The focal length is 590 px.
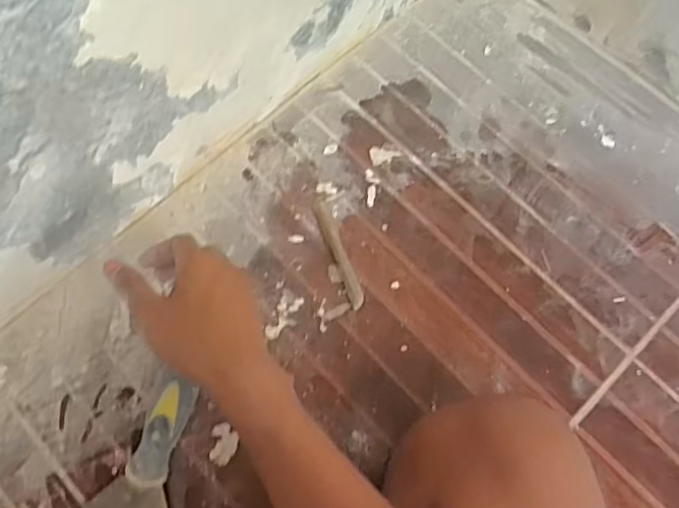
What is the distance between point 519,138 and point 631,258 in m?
0.15

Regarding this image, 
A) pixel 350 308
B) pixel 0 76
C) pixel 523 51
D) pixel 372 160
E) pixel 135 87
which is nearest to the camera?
pixel 0 76

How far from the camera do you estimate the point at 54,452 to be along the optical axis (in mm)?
460

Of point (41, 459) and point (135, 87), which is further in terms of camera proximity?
point (41, 459)

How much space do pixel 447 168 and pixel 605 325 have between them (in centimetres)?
19.9

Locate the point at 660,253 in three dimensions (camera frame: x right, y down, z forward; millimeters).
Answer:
(295, 0, 543)

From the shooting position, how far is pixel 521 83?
1.975 ft

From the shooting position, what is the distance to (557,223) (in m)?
0.55

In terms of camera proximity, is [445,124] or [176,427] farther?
[445,124]

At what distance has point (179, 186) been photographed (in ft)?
1.77

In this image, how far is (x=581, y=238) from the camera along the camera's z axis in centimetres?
54.4

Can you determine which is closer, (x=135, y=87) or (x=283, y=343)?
(x=135, y=87)

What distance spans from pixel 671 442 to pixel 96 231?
503mm

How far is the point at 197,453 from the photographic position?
46.2cm

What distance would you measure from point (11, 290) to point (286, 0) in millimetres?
314

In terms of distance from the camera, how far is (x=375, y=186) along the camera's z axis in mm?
554

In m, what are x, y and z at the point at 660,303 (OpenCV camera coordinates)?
(0.287, 0.044, 0.528)

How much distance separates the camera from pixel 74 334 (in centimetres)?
49.0

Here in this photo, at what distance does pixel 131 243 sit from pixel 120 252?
0.49 inches

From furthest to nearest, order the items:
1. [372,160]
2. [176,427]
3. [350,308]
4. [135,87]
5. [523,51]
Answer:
1. [523,51]
2. [372,160]
3. [350,308]
4. [176,427]
5. [135,87]

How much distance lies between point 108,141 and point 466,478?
32.6cm

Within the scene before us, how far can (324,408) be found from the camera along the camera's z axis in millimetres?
476

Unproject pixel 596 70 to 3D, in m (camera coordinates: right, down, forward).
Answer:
(0.270, -0.193, 0.621)
